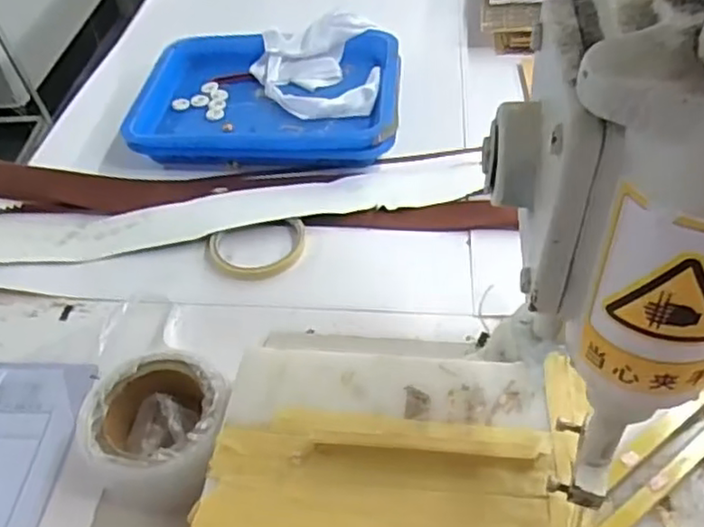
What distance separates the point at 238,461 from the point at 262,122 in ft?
1.374

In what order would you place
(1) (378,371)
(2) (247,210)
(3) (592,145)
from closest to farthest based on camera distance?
(3) (592,145) < (1) (378,371) < (2) (247,210)

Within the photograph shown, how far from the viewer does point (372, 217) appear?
63.5 cm

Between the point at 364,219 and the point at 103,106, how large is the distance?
1.137ft

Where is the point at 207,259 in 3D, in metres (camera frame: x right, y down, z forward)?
(-0.131, -0.004, 0.607)

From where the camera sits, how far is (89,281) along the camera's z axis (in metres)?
0.593

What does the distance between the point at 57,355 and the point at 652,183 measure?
49.7 cm

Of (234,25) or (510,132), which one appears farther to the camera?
(234,25)

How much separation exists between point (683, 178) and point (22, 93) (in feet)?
6.211

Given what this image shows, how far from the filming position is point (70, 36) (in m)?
1.986

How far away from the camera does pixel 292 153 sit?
68.0cm

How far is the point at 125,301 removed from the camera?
56.5 centimetres

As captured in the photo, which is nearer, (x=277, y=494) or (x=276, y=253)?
(x=277, y=494)

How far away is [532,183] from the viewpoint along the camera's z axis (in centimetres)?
25.3

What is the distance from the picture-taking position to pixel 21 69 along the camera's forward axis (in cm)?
172.3

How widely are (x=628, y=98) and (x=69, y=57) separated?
2111 millimetres

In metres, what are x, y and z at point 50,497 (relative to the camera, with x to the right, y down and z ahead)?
(-0.208, 0.162, 0.462)

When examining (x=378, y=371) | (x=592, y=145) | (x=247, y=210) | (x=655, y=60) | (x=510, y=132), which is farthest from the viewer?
(x=247, y=210)

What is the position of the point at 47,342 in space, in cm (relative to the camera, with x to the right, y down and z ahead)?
(-25.5, 6.6, 56.1)

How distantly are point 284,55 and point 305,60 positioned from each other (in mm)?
24

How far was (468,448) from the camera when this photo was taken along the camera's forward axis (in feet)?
1.311

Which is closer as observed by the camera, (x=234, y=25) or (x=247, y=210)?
(x=247, y=210)

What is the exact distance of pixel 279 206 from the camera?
647 mm
